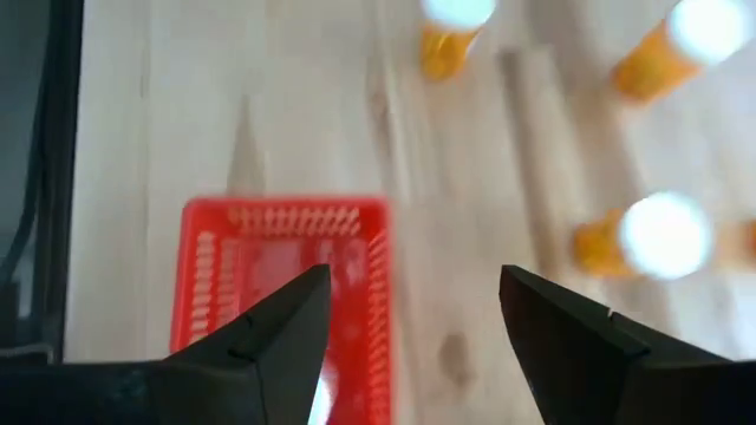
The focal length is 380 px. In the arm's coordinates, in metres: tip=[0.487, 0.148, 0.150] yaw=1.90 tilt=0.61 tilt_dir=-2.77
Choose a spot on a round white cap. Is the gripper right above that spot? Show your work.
Round white cap: at (457, 19)
Going straight down, the gripper lands at: (407, 297)
Gap right in the picture ≈ 0.030 m
Gap up in the picture ≈ 0.161 m
Picture right, in the arm's axes = (cos(yaw), sin(yaw)) = (cos(1.90), sin(1.90)) = (-0.323, 0.946)
Picture up, in the arm's axes = (-sin(yaw), cos(yaw)) = (-0.946, -0.323)
Move = gap right × picture right + gap up × picture up = 0.030 × (-0.323, 0.946) + 0.161 × (-0.946, -0.323) = (-0.162, -0.024) m
Goal = tip + move = (0.487, 0.148) + (-0.162, -0.024) = (0.325, 0.124) m
Distance to move = √((-0.162)² + (-0.024)²) = 0.164 m
Lined up (within 0.02 m)? 0.164 ≥ 0.02, so no
